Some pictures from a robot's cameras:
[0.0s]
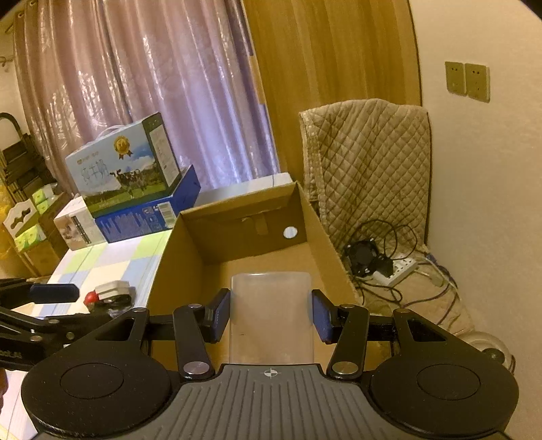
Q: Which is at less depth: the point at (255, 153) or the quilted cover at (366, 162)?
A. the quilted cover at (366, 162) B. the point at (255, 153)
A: A
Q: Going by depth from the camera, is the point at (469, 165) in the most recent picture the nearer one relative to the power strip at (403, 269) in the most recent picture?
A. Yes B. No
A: A
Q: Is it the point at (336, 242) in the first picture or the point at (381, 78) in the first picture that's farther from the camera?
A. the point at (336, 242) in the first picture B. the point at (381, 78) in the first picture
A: A
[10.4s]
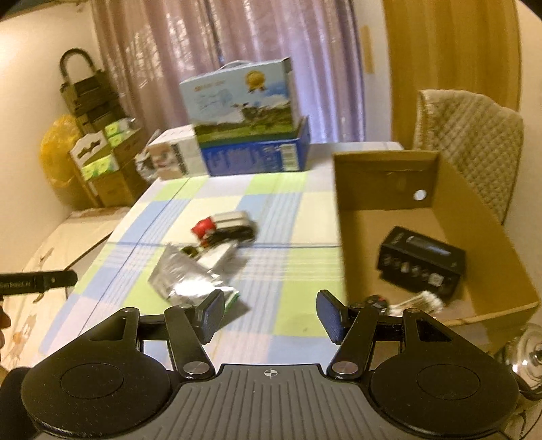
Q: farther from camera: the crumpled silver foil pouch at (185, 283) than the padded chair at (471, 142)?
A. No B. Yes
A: A
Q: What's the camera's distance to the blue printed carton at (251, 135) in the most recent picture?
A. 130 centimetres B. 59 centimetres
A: B
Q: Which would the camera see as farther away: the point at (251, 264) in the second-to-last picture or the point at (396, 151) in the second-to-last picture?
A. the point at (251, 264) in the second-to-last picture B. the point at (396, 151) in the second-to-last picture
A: B
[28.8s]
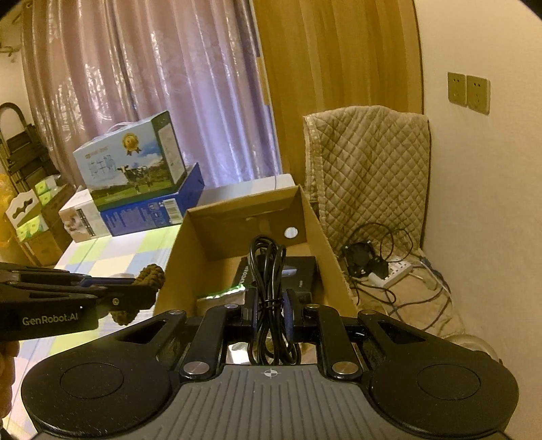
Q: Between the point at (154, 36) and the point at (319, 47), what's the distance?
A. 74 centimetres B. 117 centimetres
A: B
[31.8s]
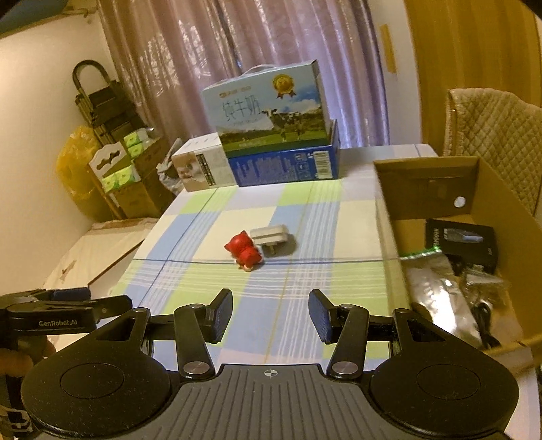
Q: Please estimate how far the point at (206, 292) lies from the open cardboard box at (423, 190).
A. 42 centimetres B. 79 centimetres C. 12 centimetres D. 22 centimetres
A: A
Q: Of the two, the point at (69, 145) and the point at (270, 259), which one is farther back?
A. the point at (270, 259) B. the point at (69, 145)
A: B
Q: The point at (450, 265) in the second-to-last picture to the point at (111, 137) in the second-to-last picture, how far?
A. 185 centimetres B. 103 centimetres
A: B
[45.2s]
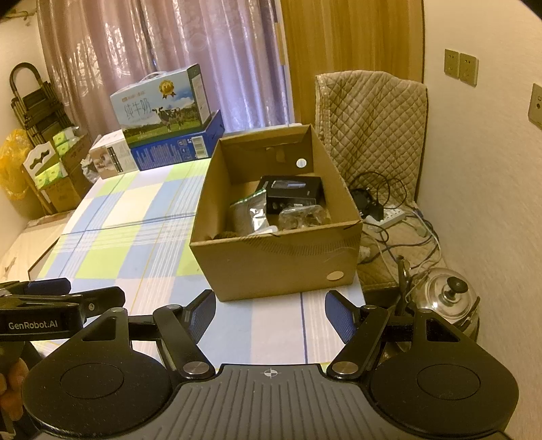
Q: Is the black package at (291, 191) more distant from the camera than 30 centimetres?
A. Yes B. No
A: A
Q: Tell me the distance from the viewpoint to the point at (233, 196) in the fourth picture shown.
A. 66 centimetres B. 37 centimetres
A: A
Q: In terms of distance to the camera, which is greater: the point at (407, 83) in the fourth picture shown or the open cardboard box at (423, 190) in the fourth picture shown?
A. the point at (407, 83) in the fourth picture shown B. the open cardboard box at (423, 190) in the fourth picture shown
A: A
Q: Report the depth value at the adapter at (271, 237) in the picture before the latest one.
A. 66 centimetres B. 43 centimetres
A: B
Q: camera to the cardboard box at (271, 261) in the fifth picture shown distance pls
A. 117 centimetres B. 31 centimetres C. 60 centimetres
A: B
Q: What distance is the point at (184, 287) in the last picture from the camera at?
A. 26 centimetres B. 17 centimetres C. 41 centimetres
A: C
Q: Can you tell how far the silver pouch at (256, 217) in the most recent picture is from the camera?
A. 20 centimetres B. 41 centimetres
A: B
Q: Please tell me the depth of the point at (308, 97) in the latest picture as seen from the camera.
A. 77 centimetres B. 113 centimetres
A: A
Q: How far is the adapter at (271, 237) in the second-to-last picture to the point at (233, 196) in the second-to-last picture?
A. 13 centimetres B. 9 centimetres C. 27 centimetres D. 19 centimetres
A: C
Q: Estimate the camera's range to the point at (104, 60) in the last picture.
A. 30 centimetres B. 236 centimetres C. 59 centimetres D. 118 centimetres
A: D
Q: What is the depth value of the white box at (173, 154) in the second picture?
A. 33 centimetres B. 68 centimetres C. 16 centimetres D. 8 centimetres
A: B
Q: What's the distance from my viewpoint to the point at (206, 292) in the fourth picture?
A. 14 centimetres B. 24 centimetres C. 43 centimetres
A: C
